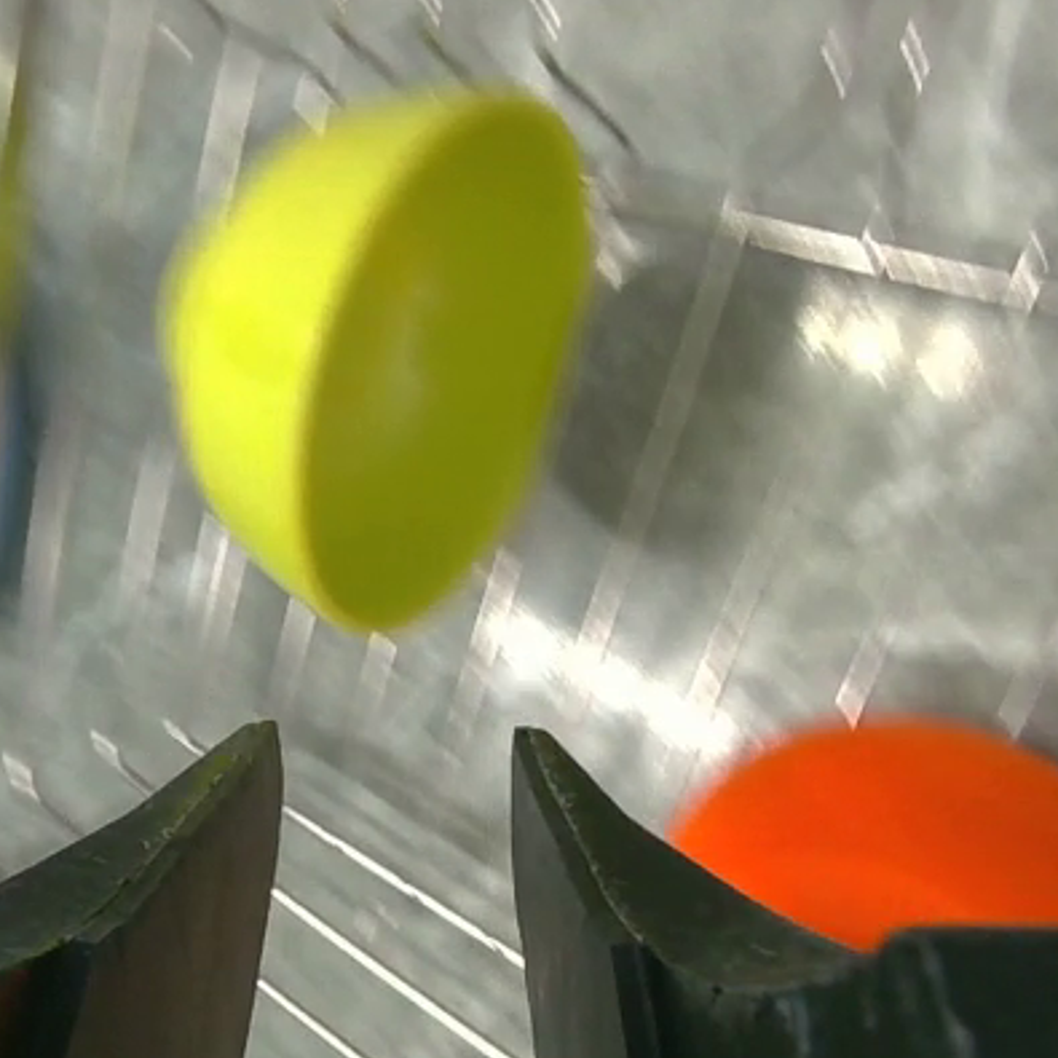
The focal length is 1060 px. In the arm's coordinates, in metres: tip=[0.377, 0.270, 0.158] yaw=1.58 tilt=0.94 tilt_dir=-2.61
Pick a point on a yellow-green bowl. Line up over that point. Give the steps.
Yellow-green bowl: pixel (357, 226)
Going straight down, the gripper lands at: (738, 647)
Error right in the picture ~ -0.017 m
Error up in the picture ~ 0.078 m
Picture right, in the arm's axes = (cos(yaw), sin(yaw)) = (cos(1.58), sin(1.58)) = (-0.009, 1.000)
Picture up, in the arm's axes = (-sin(yaw), cos(yaw)) = (-1.000, -0.009)
Move = error right * picture right + error up * picture up = -0.017 * (-0.009, 1.000) + 0.078 * (-1.000, -0.009) = (-0.078, -0.018) m
Goal = tip + move = (0.377, 0.270) + (-0.078, -0.018) = (0.299, 0.252) m
Distance to move = sqrt((-0.078)**2 + (-0.018)**2) = 0.080 m
Already lined up (within 0.02 m)? 0.080 >= 0.02, so no
